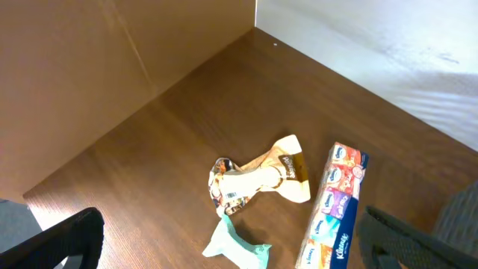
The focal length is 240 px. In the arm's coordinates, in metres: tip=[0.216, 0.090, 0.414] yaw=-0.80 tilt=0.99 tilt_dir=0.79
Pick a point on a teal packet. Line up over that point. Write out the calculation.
Teal packet: pixel (248, 255)
Spot straight below the gripper: (242, 266)
Error right in the picture ≈ 0.010 m
Error up in the picture ≈ 0.017 m
Picture right, in the arm's axes = (cos(yaw), sin(yaw)) = (cos(-0.80), sin(-0.80)) = (0.697, -0.717)
Picture up, in the arm's axes = (-sin(yaw), cos(yaw)) = (0.717, 0.697)
Move = error right × picture right + error up × picture up = 0.010 × (0.697, -0.717) + 0.017 × (0.717, 0.697) = (0.019, 0.005) m
Goal = tip + move = (0.216, 0.090) + (0.019, 0.005) = (0.235, 0.095) m
Length of the move = √(0.019² + 0.005²) = 0.01965 m
Lined up to begin with (within 0.02 m)? 0.01965 < 0.02, so yes
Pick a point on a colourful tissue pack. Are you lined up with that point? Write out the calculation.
Colourful tissue pack: pixel (327, 240)
Spot straight below the gripper: (242, 266)
Error right in the picture ≈ 0.151 m
Error up in the picture ≈ 0.041 m
Picture right, in the arm's axes = (cos(yaw), sin(yaw)) = (cos(-0.80), sin(-0.80)) = (0.697, -0.717)
Picture up, in the arm's axes = (-sin(yaw), cos(yaw)) = (0.717, 0.697)
Move = error right × picture right + error up × picture up = 0.151 × (0.697, -0.717) + 0.041 × (0.717, 0.697) = (0.135, -0.080) m
Goal = tip + move = (0.216, 0.090) + (0.135, -0.080) = (0.351, 0.010) m
Length of the move = √(0.135² + (-0.080)²) = 0.157 m
Lined up (within 0.02 m)? 0.157 ≥ 0.02, so no
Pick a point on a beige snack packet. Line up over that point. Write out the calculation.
Beige snack packet: pixel (274, 172)
Spot straight below the gripper: (242, 266)
Error right in the picture ≈ 0.067 m
Error up in the picture ≈ 0.176 m
Picture right, in the arm's axes = (cos(yaw), sin(yaw)) = (cos(-0.80), sin(-0.80)) = (0.697, -0.717)
Picture up, in the arm's axes = (-sin(yaw), cos(yaw)) = (0.717, 0.697)
Move = error right × picture right + error up × picture up = 0.067 × (0.697, -0.717) + 0.176 × (0.717, 0.697) = (0.173, 0.075) m
Goal = tip + move = (0.216, 0.090) + (0.173, 0.075) = (0.389, 0.165) m
Length of the move = √(0.173² + 0.075²) = 0.189 m
Lined up to begin with (within 0.02 m)? 0.189 ≥ 0.02, so no
